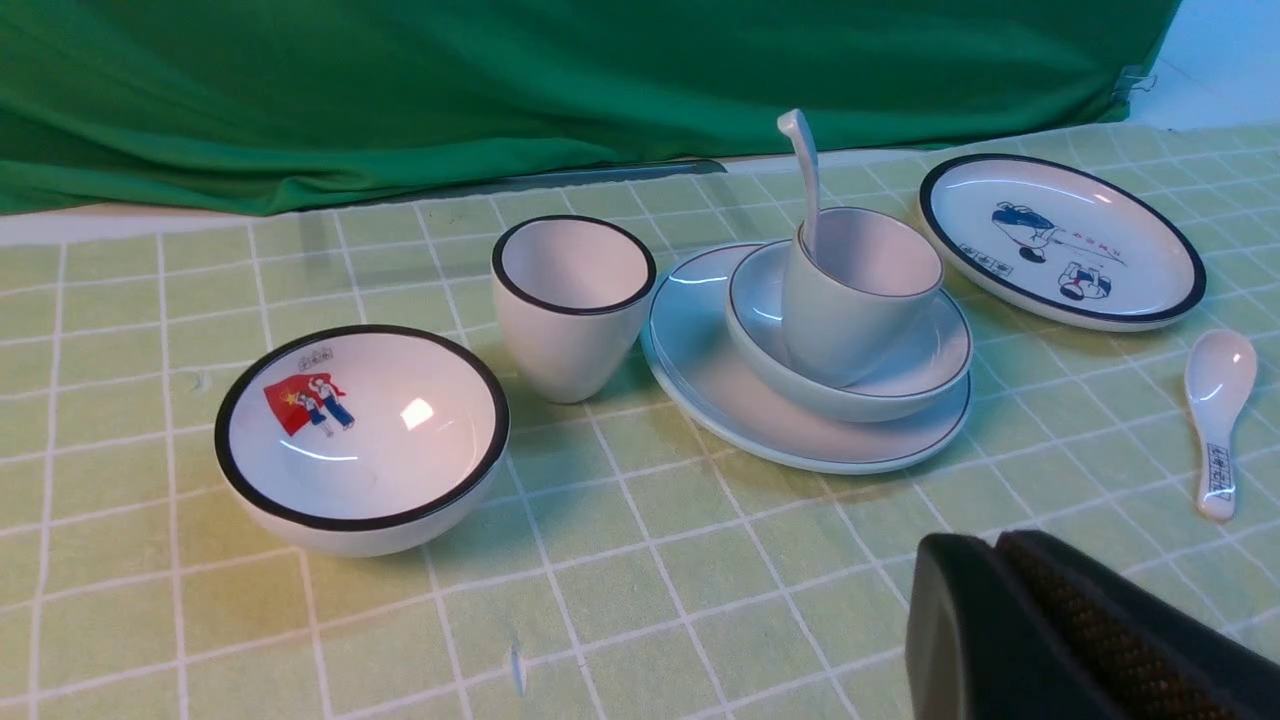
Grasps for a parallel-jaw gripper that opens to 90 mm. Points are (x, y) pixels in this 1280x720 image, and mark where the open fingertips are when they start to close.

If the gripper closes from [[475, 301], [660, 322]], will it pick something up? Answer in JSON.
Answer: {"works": true}

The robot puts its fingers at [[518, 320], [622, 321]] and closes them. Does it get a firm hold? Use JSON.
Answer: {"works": false, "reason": "too_narrow"}

